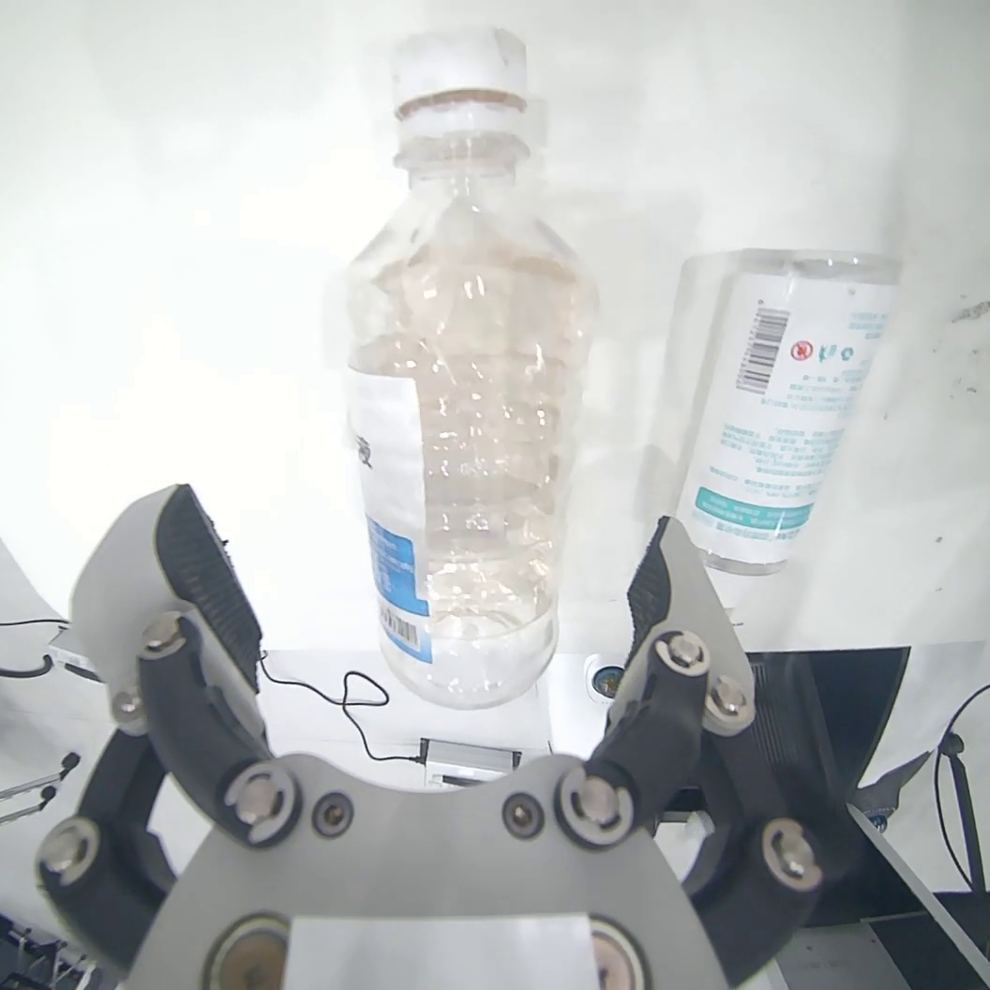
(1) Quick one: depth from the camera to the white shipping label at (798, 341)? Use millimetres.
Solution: That's 108mm.
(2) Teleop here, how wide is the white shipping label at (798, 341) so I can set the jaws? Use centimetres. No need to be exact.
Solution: Around 4cm across.
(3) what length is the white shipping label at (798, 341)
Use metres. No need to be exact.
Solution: It measures roughly 0.08m.
